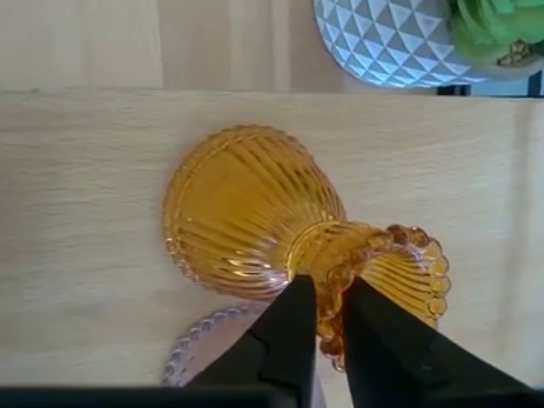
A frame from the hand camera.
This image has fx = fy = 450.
<question>Do you think pixel (249, 266) or pixel (247, 93) is closer to the camera?
A. pixel (249, 266)
B. pixel (247, 93)</question>
<answer>A</answer>
<question>The small black-framed shelf at (18, 153) — depth?
A. 9 centimetres
B. 15 centimetres
C. 6 centimetres</question>
<answer>B</answer>
<question>Pixel (77, 66) nearer to the lens than pixel (120, 352)?
A. Yes
B. No</question>
<answer>B</answer>
<question>Please tell me the depth of the amber holder at (251, 222) as seen from the camera.
A. 30 centimetres
B. 15 centimetres</question>
<answer>B</answer>
<question>How far away does pixel (175, 254) sit from the point where this was shot?
A. 5 centimetres
B. 17 centimetres
C. 9 centimetres</question>
<answer>B</answer>
<question>Give me the range from the camera to pixel (141, 146).
A. 33 centimetres
B. 16 centimetres
C. 136 centimetres
D. 67 centimetres</question>
<answer>B</answer>
